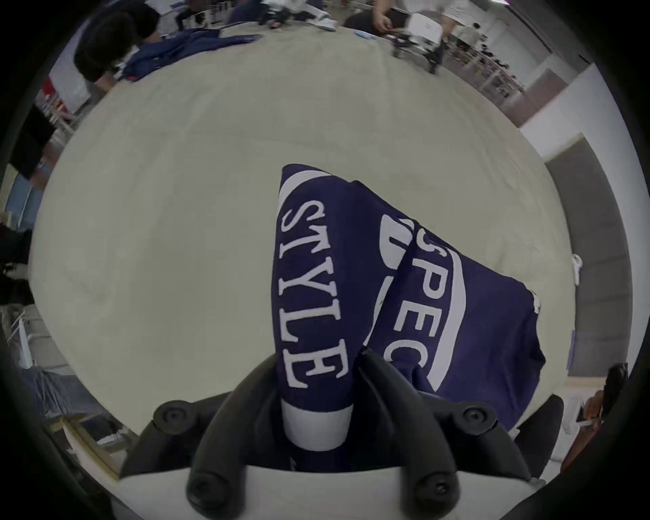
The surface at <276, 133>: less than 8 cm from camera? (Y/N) N.
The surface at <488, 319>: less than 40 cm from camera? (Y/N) Y.
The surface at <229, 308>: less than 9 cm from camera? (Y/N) N.
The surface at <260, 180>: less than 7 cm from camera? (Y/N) N.
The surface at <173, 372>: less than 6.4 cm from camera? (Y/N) N.
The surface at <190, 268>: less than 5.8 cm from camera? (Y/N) N.
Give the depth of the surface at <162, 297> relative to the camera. About 12.5 cm.
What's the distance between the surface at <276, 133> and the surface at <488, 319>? About 30.7 cm.
